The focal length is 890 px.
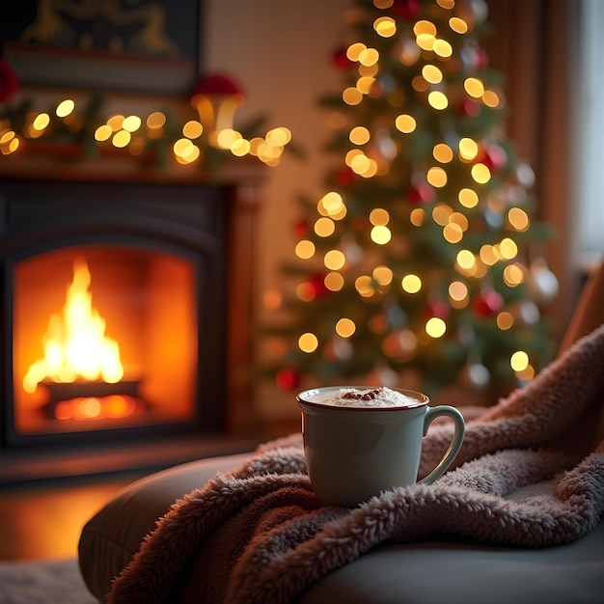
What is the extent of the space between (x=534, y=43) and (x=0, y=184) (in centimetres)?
233

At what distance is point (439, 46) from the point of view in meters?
3.36

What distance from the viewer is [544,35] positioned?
3.92 metres

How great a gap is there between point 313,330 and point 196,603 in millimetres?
2480

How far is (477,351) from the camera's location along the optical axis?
3.34 meters

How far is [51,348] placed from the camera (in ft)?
11.4

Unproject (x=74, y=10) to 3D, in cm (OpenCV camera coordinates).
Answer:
(-86, -110, 337)

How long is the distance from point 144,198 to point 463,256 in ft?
4.02

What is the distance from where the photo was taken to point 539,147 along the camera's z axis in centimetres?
399

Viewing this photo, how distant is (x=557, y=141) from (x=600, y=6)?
0.58 meters

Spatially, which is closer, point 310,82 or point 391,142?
point 391,142

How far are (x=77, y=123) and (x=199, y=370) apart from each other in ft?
3.50

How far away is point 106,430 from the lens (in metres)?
3.38

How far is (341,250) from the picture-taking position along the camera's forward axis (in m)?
3.38

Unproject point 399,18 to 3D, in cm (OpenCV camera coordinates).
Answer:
(37, -107, 338)

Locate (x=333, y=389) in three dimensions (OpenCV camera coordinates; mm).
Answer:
(37, 103, 1050)

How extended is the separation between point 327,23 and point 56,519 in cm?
243

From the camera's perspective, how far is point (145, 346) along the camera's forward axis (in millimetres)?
3670

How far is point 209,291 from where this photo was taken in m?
3.55
